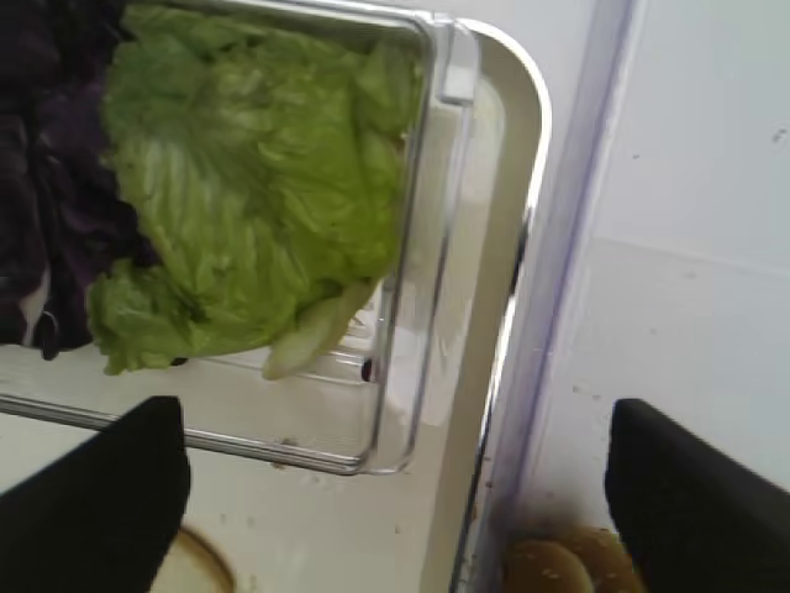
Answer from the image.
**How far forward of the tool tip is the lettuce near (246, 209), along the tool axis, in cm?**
9.1 cm

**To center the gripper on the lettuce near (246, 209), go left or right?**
left

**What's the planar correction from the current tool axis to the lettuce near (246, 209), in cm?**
left: 4.8 cm / up: 2.3 cm

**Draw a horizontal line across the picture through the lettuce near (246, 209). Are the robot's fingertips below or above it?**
below

